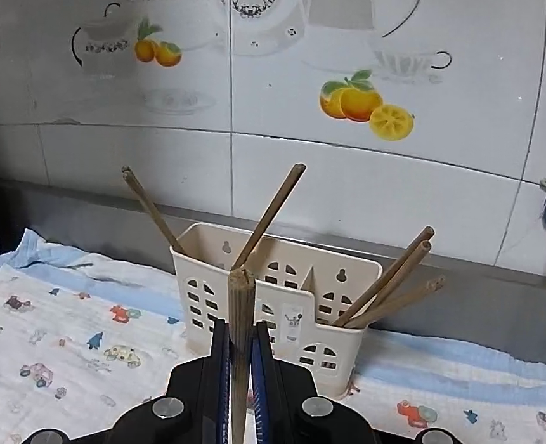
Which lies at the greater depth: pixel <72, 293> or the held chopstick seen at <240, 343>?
pixel <72, 293>

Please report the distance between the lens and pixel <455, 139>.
0.368 metres

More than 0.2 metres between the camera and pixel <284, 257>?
yes

